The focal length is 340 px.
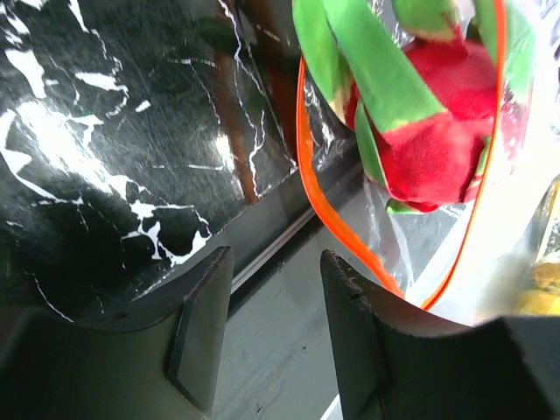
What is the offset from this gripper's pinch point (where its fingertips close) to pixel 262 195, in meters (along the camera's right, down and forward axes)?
(-0.008, -0.028, 0.026)

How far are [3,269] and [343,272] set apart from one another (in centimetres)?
10.9

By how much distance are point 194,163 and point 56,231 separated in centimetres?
5.8

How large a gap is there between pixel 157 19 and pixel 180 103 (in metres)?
0.031

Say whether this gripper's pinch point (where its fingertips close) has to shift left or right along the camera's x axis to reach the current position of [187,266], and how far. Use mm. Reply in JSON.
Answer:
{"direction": "left", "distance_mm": 40}

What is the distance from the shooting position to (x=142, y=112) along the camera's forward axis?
0.130m

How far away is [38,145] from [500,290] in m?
0.566

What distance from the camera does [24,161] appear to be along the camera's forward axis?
108mm

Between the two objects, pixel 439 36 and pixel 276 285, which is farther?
pixel 276 285

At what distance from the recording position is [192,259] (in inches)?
6.10

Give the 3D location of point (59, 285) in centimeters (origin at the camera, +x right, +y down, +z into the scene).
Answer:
(-7.9, 2.6, 12.0)

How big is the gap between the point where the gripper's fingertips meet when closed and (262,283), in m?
0.041

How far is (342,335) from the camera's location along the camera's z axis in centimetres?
10.3

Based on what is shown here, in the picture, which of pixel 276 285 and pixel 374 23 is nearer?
pixel 374 23

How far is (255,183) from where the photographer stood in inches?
6.75

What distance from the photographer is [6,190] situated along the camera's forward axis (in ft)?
0.349

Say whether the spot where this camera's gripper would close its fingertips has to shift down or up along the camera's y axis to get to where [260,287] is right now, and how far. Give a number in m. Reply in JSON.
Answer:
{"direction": "down", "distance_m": 0.021}

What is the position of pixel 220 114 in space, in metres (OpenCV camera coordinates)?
(-0.027, -0.044, 0.153)

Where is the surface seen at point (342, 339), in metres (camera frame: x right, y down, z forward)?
(0.019, 0.038, 0.103)

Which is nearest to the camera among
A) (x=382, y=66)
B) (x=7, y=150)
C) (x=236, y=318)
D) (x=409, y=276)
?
(x=7, y=150)

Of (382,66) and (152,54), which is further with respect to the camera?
(382,66)

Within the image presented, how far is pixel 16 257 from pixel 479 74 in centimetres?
19.4

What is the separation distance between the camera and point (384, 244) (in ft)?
0.836

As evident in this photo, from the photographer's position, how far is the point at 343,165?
21.7 cm

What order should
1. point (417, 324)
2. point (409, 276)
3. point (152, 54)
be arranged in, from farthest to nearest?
point (409, 276), point (152, 54), point (417, 324)

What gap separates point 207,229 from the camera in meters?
0.157

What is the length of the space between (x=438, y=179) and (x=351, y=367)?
0.386 ft
